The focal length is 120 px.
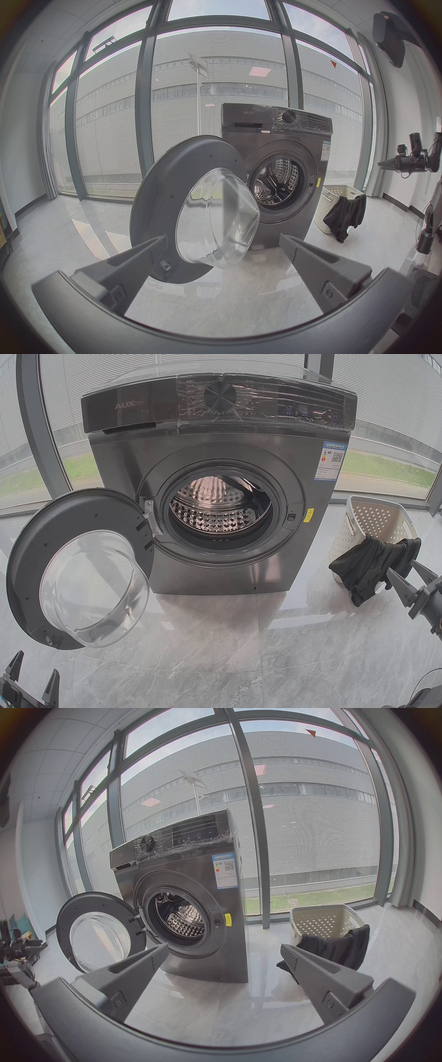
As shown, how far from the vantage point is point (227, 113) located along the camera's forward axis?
437mm

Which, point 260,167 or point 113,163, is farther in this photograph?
point 113,163

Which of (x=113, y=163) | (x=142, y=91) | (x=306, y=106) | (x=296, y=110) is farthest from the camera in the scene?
(x=113, y=163)

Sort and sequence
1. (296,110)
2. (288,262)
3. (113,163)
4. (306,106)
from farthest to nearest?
(113,163)
(306,106)
(288,262)
(296,110)

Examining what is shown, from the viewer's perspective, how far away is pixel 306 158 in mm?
503

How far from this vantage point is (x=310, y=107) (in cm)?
96.5

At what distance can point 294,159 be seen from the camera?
50.4 centimetres

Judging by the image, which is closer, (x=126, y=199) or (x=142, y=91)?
(x=142, y=91)

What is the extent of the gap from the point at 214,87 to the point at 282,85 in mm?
675

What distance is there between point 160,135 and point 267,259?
4.442ft

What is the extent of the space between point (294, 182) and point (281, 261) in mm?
487

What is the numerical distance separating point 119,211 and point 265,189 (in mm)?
1512

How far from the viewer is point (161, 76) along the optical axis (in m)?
0.885

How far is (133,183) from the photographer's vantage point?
1.222 m

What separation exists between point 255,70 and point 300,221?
1318mm

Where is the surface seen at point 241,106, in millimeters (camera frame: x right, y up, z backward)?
(84, 283, -433)

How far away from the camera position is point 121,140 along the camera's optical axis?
1.060 m

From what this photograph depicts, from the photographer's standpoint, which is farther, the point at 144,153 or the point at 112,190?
the point at 112,190

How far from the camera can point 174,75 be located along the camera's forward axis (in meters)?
0.888

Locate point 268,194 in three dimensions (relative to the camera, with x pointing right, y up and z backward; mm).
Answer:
(337, -123, -800)

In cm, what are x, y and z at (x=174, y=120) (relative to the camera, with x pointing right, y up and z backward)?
(-44.0, 54.0, -103.2)

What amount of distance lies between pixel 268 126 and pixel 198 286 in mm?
827

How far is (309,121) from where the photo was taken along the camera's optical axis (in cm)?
44.1
